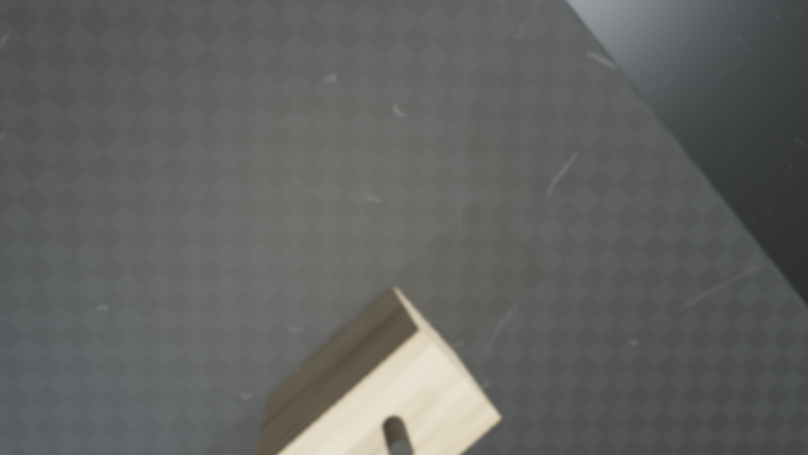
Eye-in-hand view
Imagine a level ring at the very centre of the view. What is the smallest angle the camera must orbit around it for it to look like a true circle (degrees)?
9°.
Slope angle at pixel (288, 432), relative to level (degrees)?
90°.
